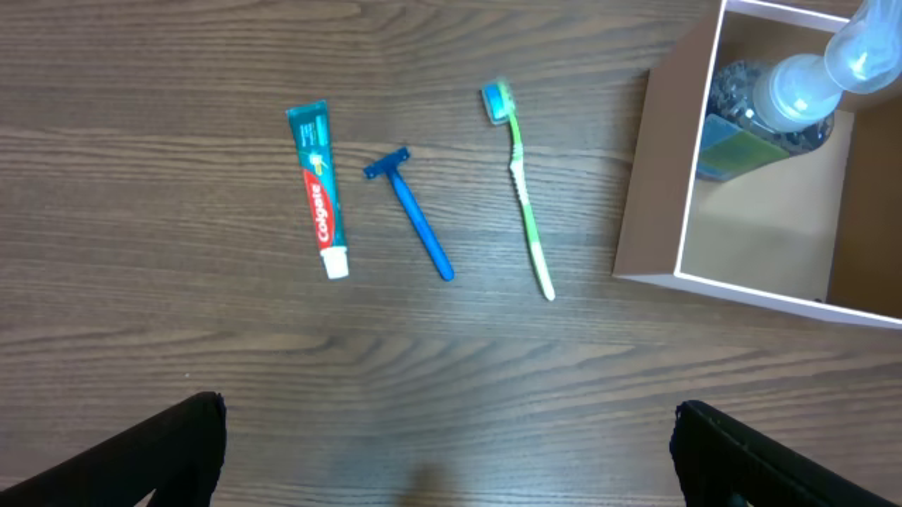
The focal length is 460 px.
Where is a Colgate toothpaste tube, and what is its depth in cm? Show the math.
Pixel: (307, 117)
Edge pixels: (306, 105), (346, 277)
Apparent size = sqrt((346 - 306)**2 + (277 - 105)**2) = 177 px
Actual size ~ 14.7 cm
Distance from the camera = focal length * actual size / apparent size = 460 * 14.7 / 177 = 38.2 cm
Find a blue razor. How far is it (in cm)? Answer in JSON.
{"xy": [386, 166], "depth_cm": 37.2}
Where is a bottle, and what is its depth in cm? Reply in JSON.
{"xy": [771, 100], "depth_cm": 25.2}
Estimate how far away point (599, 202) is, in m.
0.385
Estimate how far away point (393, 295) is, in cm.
37.5
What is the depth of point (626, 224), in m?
0.375
